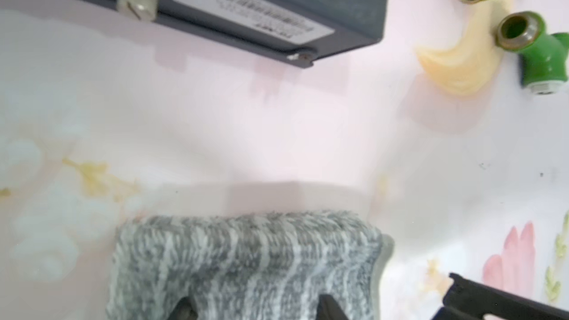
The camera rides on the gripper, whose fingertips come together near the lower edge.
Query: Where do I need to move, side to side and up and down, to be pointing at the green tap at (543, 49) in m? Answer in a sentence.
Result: The sideways and vertical offset from the gripper's axis to the green tap at (543, 49) is 0.212 m to the right and 0.046 m up.
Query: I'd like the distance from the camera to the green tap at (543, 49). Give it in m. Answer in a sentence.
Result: The green tap at (543, 49) appears at a camera distance of 0.222 m.
